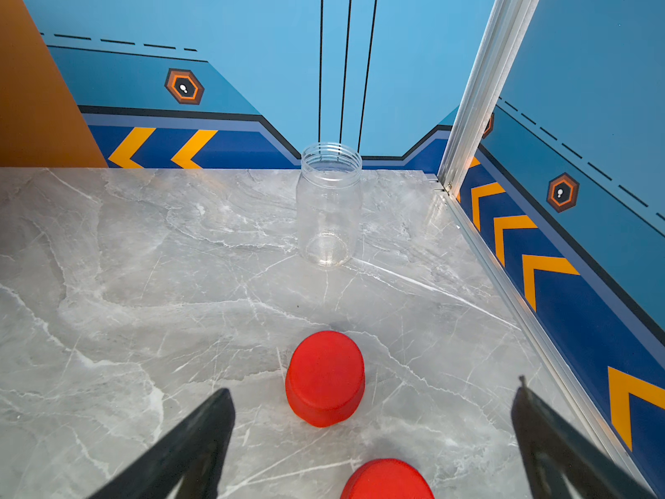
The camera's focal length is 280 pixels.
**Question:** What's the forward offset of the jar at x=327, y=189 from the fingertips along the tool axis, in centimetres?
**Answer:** 21.1 cm.

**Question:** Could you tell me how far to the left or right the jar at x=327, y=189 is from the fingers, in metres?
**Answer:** Left by 0.048 m.

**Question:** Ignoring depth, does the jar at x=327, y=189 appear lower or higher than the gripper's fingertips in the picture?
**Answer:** Higher.

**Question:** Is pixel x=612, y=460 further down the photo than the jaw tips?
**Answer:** Yes.

